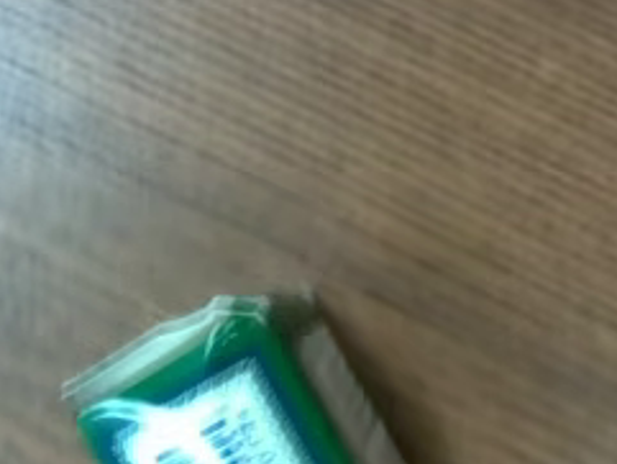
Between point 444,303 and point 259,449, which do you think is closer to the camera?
point 259,449

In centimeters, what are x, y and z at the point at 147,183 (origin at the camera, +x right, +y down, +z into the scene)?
(-2.3, -0.7, 12.2)

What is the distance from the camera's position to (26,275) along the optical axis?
0.123 meters

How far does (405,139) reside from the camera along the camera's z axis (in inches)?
4.70

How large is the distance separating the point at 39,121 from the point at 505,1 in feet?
0.228

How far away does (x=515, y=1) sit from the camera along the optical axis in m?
0.119

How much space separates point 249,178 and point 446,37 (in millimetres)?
34

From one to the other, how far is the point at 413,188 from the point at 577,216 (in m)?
0.023

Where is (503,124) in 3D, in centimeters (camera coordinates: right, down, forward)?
(2.7, -1.5, 11.8)

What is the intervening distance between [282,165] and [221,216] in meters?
0.012

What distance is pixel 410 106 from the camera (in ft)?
0.392

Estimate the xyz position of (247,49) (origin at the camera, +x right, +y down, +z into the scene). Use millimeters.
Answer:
(-9, -26, 122)

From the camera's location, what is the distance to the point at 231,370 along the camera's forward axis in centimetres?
9.0

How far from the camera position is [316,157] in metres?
0.120

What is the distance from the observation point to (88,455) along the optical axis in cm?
12.0

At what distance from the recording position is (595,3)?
0.118m

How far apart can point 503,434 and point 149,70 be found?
0.073m

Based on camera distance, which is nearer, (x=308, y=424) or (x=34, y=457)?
(x=308, y=424)

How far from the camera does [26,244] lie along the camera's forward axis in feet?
0.404

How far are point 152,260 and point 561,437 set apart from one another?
0.209ft
